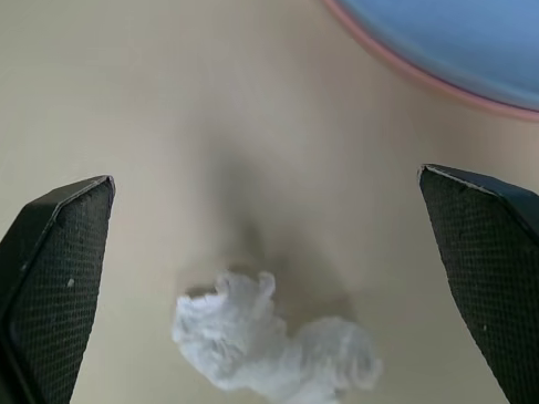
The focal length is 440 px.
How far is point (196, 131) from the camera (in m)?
0.174
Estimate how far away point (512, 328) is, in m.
0.068
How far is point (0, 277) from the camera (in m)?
0.060
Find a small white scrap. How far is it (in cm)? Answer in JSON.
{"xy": [227, 331], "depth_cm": 14.9}
